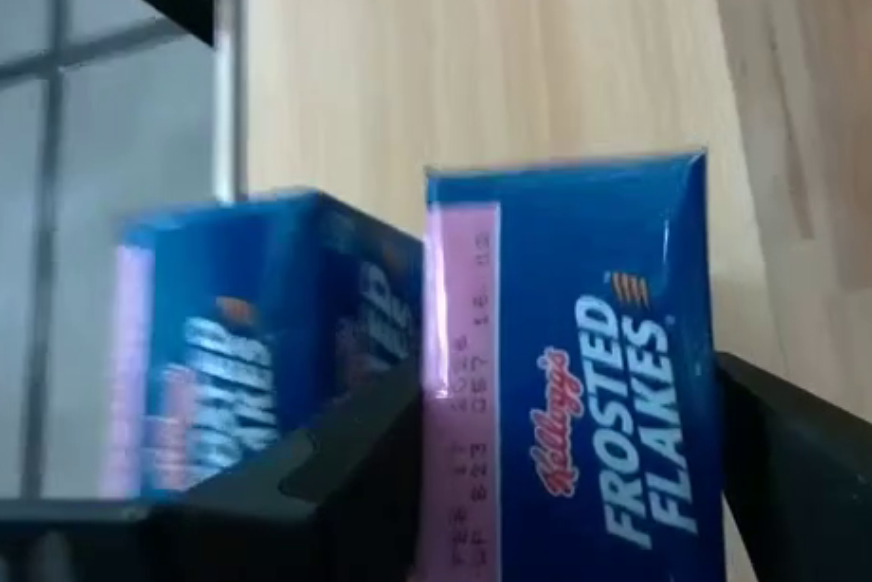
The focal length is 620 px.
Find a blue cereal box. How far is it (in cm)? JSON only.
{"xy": [571, 404], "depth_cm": 8.2}
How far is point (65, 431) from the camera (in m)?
1.420
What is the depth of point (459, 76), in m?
0.238
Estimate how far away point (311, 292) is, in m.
0.098
